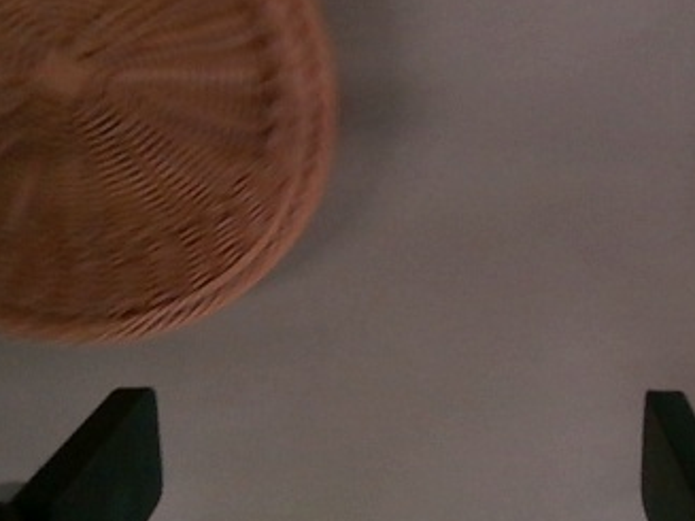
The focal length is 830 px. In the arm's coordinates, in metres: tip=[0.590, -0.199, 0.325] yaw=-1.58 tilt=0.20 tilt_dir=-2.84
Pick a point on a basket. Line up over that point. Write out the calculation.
Basket: pixel (39, 52)
Where the gripper would land: (408, 32)
Error right in the picture ≈ -0.197 m
Error up in the picture ≈ -0.004 m
Picture right, in the arm's axes = (cos(yaw), sin(yaw)) = (cos(-1.58), sin(-1.58)) = (-0.009, -1.000)
Picture up, in the arm's axes = (-sin(yaw), cos(yaw)) = (1.000, -0.009)
Move = error right * picture right + error up * picture up = -0.197 * (-0.009, -1.000) + (-0.004) * (1.000, -0.009) = (-0.002, 0.197) m
New position = tip + move = (0.590, -0.199) + (-0.002, 0.197) = (0.588, -0.002) m
Distance to move = sqrt((-0.002)^2 + 0.197^2) = 0.197 m
Lined up to begin with (within 0.02 m)? 0.197 >= 0.02, so no
